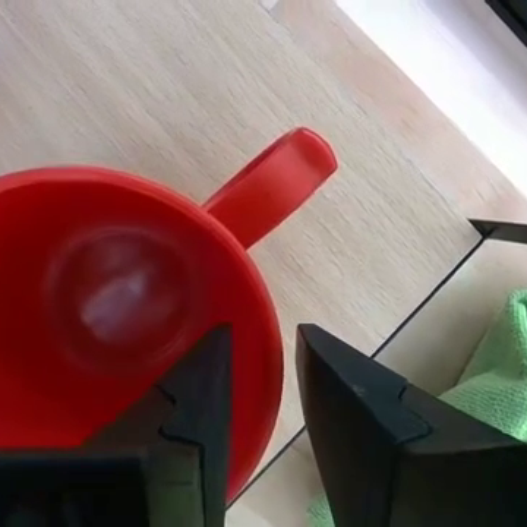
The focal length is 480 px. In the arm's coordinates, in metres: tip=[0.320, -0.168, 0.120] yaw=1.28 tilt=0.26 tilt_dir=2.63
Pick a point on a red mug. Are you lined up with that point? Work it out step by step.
Red mug: at (63, 316)
Spot straight below the gripper: (277, 343)
Error right in the picture ≈ -0.061 m
Error up in the picture ≈ -0.004 m
Picture right, in the arm's axes = (cos(yaw), sin(yaw)) = (cos(1.28), sin(1.28)) = (0.287, 0.958)
Picture up, in the arm's axes = (-sin(yaw), cos(yaw)) = (-0.958, 0.287)
Move = error right × picture right + error up × picture up = -0.061 × (0.287, 0.958) + (-0.004) × (-0.958, 0.287) = (-0.014, -0.060) m
Goal = tip + move = (0.320, -0.168) + (-0.014, -0.060) = (0.306, -0.228) m
Length of the move = √((-0.014)² + (-0.060)²) = 0.062 m
Lined up (within 0.02 m)? 0.062 ≥ 0.02, so no
